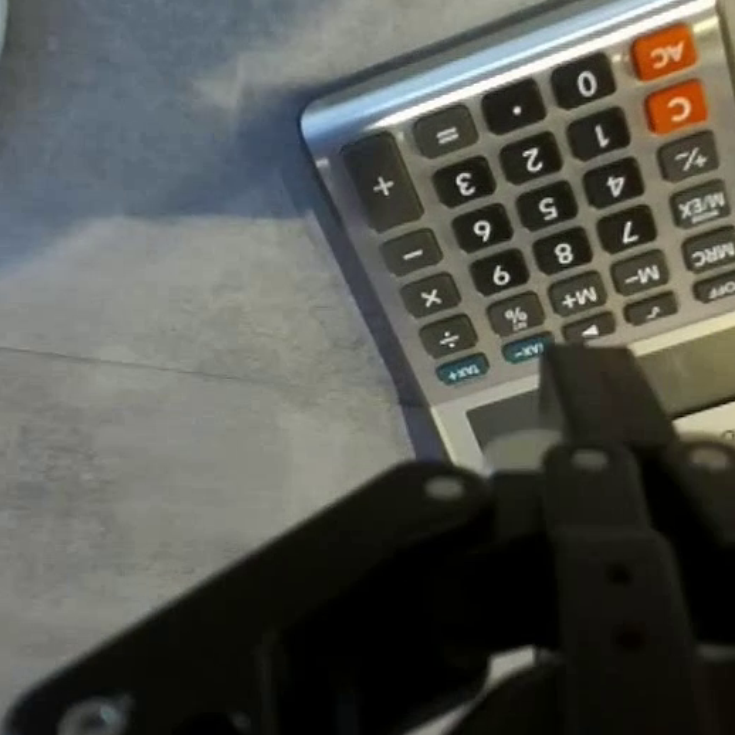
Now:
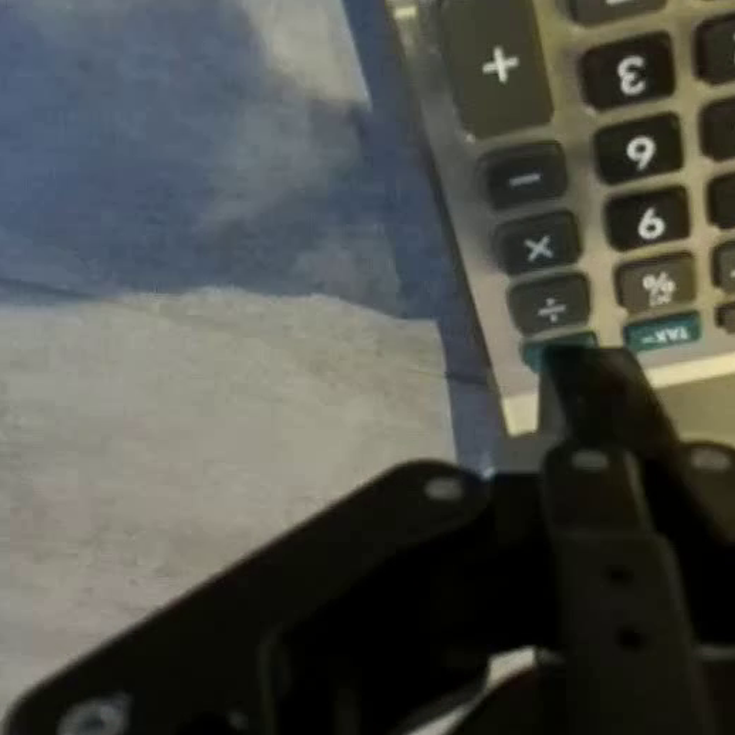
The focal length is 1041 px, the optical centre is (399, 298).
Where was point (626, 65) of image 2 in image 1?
[460, 178]
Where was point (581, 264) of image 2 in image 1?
[462, 307]
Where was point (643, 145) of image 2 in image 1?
[483, 225]
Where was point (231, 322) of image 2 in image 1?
[243, 375]
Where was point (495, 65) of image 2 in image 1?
[380, 187]
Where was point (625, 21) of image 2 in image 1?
[454, 152]
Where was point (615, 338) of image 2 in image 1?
[497, 355]
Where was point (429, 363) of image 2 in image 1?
[382, 394]
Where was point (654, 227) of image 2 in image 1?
[504, 277]
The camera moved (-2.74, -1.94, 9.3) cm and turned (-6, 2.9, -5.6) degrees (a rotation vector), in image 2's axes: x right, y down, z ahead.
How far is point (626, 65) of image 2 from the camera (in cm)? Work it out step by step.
In image 1: (460, 178)
Lens distortion: small
Corrected for the turn = (460, 178) rotated by (6, -2.9, 5.6) degrees = (425, 70)
Shift in x = 425 − 626 = -201 px
Pixels from centre = 425 − 399 = 26 px
Depth = (focal length × move right − pixels from centre × move ahead) ÷ shift = (1041 × (-2.74) − 26 × 9.3) ÷ (-201) = (-2852.34 − 241.8) ÷ (-201) = -3094.14 ÷ (-201) = 15.4 cm
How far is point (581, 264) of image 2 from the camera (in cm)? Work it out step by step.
In image 1: (462, 307)
Lens distortion: small
Corrected for the turn = (462, 307) rotated by (6, -2.9, 5.6) degrees = (414, 201)
Shift in x = 414 − 581 = -167 px
Pixels from centre = 414 − 399 = 15 px
Depth = (focal length × move right − pixels from centre × move ahead) ÷ shift = (1041 × (-2.74) − 15 × 9.3) ÷ (-167) = (-2852.34 − 139.5) ÷ (-167) = -2991.84 ÷ (-167) = 17.9 cm
